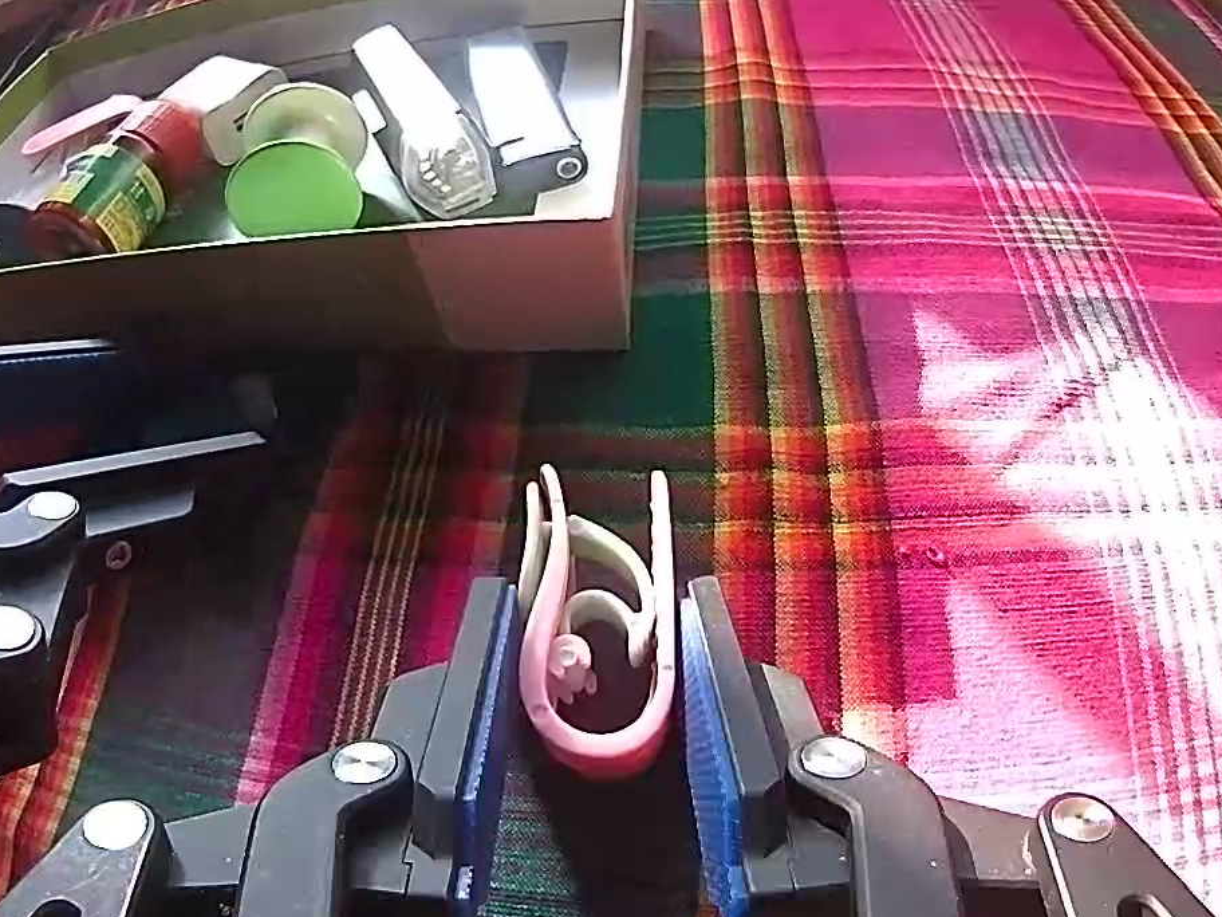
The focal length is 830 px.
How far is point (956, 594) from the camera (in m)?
0.123
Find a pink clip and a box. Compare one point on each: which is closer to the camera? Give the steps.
Pink clip: pixel (551, 660), depth ≈ 11.0 cm
Box: pixel (543, 279), depth ≈ 15.1 cm
Compare the depths: 11.0 < 15.1
Closer to the camera: pink clip
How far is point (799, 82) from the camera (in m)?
0.222
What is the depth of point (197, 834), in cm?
6.8
